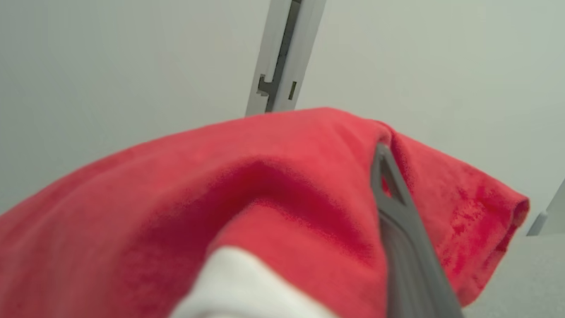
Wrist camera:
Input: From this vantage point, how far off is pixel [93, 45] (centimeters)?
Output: 53
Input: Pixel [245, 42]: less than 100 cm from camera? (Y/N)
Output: Y
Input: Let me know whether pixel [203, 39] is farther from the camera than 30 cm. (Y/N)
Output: Y
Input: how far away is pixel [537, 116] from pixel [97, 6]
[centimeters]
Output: 100
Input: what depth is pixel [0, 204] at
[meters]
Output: 0.62
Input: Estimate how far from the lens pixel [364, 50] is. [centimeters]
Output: 61
